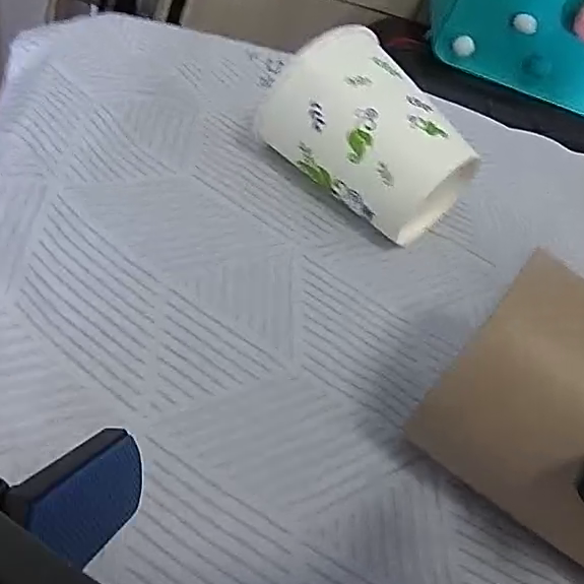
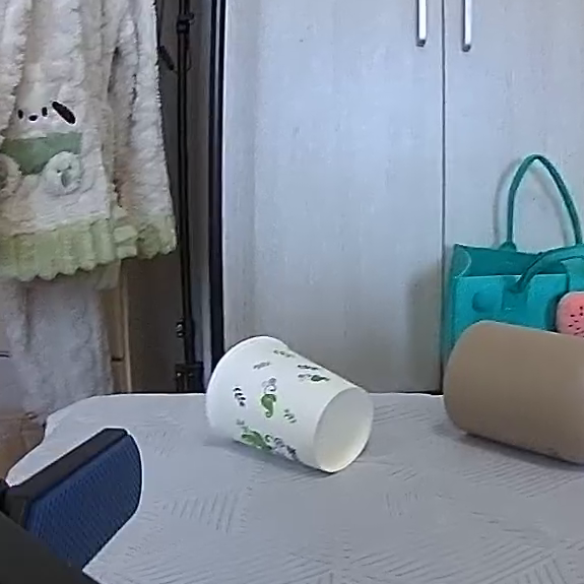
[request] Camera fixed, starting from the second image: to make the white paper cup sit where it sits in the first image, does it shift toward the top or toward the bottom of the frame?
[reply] Toward the top
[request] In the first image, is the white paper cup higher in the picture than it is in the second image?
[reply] Yes
